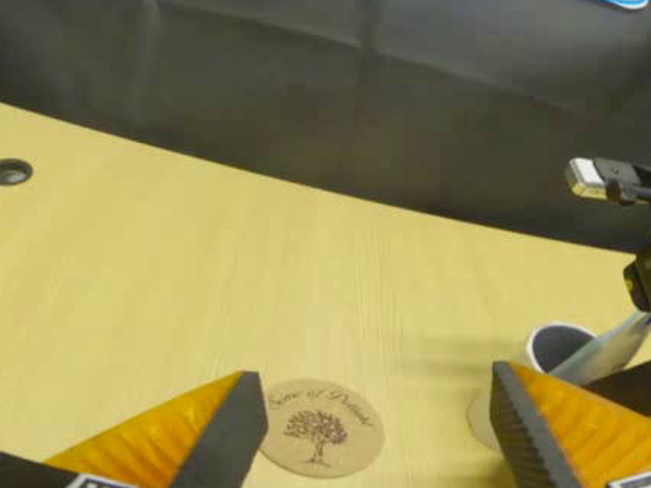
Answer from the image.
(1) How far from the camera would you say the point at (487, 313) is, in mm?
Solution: About 576 mm from the camera.
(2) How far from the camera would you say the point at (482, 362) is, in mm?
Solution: About 498 mm from the camera.
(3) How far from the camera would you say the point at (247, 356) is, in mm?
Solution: About 429 mm from the camera.
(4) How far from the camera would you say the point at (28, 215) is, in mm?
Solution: About 488 mm from the camera.
